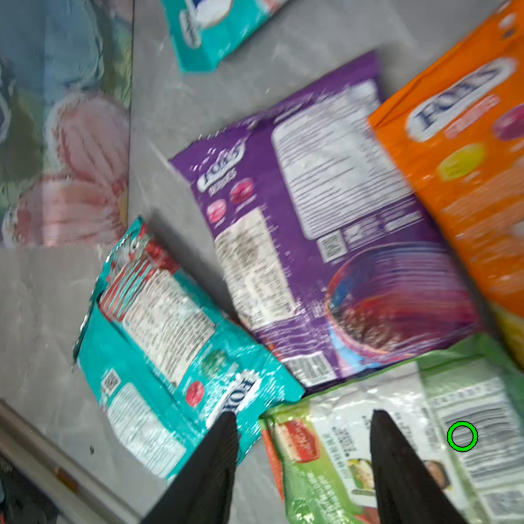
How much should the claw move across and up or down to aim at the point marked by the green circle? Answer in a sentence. The gripper is lined up with the point marked by the green circle once it moves 0.073 m to the right and 0.040 m down.
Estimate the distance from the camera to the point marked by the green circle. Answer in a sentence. Looking through the camera, the point marked by the green circle is about 0.134 m away.
